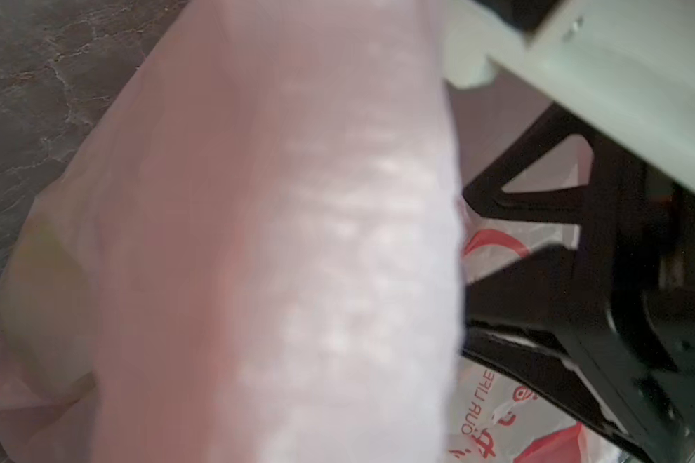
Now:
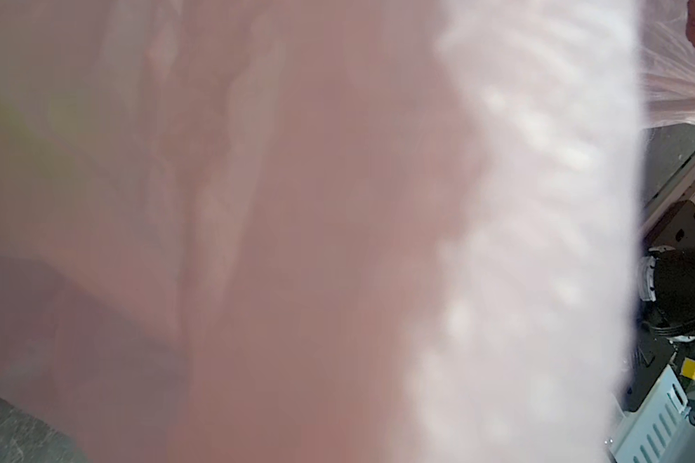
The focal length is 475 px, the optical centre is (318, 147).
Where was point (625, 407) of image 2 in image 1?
out of view
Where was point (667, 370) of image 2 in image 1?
out of view
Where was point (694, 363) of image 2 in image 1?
out of view
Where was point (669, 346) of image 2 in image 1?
out of view
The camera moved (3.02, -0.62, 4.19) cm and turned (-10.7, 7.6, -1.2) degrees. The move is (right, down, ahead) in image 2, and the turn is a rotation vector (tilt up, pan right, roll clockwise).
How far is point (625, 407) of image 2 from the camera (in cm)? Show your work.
Same point in image 1: out of view, so can't triangulate
Depth ≈ 34.7 cm
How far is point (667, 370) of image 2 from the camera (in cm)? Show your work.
Same point in image 1: out of view, so can't triangulate
Depth ≈ 38.1 cm
